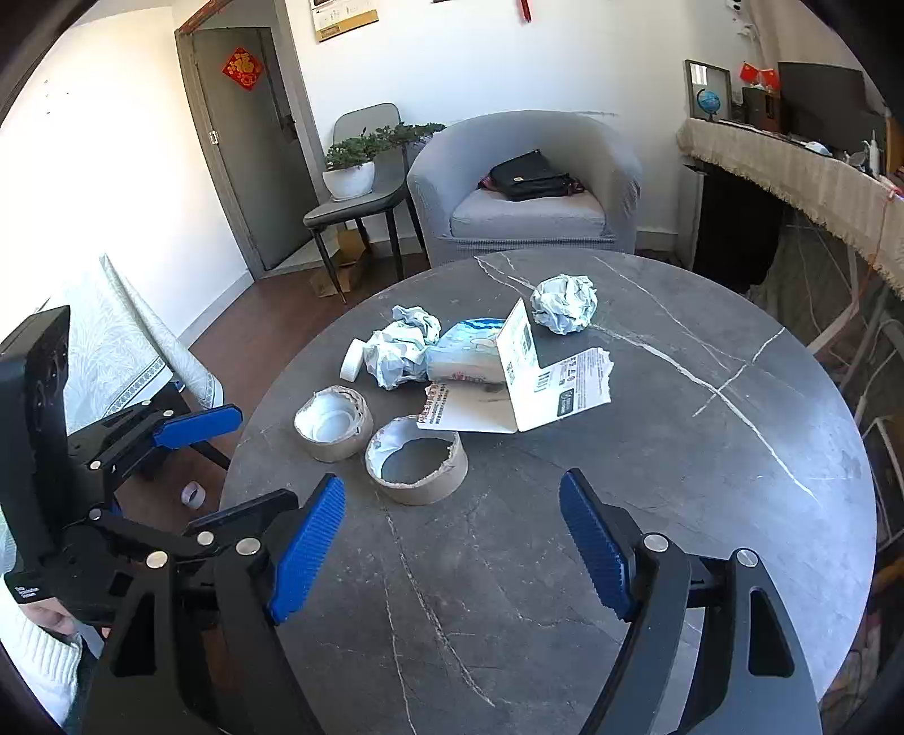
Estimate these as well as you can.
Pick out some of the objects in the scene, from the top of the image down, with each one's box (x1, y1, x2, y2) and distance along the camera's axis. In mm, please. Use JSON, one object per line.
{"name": "gray chair", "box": [303, 103, 427, 301], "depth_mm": 1189}
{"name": "gray chair", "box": [408, 111, 641, 267], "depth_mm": 986}
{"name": "potted green plant", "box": [323, 123, 445, 201], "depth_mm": 1144}
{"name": "black bag", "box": [490, 150, 573, 201], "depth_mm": 1042}
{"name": "cardboard box", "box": [310, 230, 371, 298], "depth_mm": 1729}
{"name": "crumpled paper ball", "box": [531, 274, 598, 335], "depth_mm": 230}
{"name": "white cardboard piece", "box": [418, 299, 613, 434], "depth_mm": 192}
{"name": "crumpled paper ball", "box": [363, 305, 441, 390], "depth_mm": 223}
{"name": "blue tissue pack", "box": [426, 318, 506, 384], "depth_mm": 201}
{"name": "white bottle cap", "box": [340, 339, 365, 382], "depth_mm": 235}
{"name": "brown cardboard ring", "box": [294, 386, 373, 463], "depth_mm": 206}
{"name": "brown cardboard ring", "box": [364, 416, 468, 505], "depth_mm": 166}

